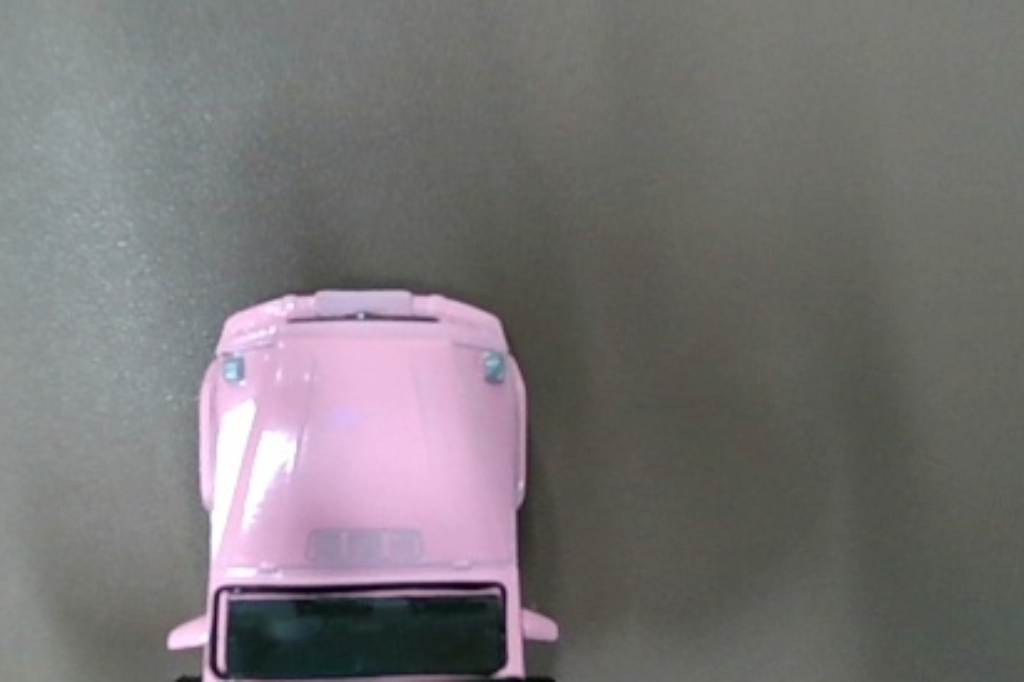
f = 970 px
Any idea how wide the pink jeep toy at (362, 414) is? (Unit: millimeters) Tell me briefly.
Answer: 48 millimetres
